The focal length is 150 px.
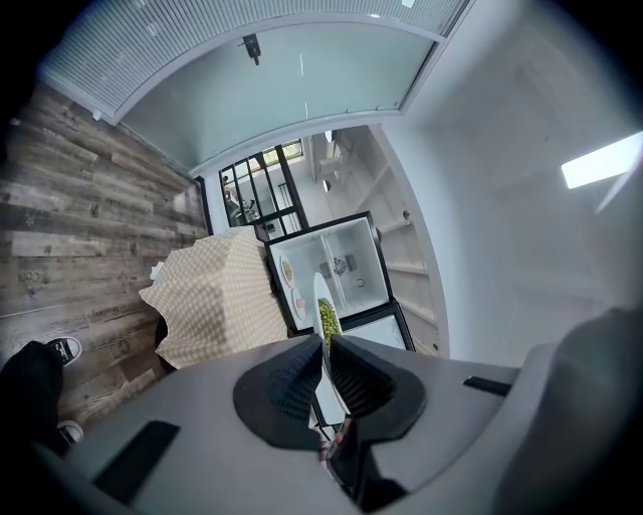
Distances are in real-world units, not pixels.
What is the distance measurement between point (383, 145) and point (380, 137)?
0.359 feet

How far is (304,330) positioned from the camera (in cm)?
60.4

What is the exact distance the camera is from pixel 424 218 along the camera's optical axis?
1.412 metres

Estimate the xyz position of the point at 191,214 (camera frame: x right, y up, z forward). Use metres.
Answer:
(-1.190, 0.398, 1.092)

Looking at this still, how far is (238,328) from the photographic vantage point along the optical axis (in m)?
0.323

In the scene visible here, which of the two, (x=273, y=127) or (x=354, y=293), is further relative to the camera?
(x=273, y=127)

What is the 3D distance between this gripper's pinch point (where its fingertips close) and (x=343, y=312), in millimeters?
561

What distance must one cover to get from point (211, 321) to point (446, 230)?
6.790ft

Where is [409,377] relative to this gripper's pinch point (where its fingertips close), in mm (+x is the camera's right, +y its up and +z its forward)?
(29, 3, -61)

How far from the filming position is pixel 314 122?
117.6 cm

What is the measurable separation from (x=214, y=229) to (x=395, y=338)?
170.3 cm

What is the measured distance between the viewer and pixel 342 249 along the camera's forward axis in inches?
31.97

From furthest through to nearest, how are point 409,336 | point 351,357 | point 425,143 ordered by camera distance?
point 425,143 > point 409,336 > point 351,357

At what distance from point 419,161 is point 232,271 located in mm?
2094

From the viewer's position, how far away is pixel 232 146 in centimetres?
111.5

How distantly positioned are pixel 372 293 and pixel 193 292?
72.4 centimetres

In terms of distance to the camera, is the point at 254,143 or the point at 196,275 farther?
the point at 254,143

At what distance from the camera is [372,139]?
295.3 centimetres

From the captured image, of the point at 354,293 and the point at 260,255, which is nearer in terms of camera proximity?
the point at 260,255

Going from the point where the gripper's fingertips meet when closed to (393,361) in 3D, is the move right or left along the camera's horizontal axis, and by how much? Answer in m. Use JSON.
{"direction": "right", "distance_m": 0.027}

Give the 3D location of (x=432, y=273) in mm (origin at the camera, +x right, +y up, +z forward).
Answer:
(1252, -164, 1515)

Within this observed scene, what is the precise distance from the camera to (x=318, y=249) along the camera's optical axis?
81.5 cm

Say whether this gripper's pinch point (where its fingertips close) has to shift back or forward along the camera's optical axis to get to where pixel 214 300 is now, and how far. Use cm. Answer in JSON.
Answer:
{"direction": "forward", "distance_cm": 20.0}

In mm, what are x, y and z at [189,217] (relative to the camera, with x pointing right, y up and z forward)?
(-1183, 363, 1065)

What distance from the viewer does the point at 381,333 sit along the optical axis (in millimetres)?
540

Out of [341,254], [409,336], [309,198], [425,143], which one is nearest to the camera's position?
[409,336]

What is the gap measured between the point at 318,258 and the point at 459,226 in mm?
1828
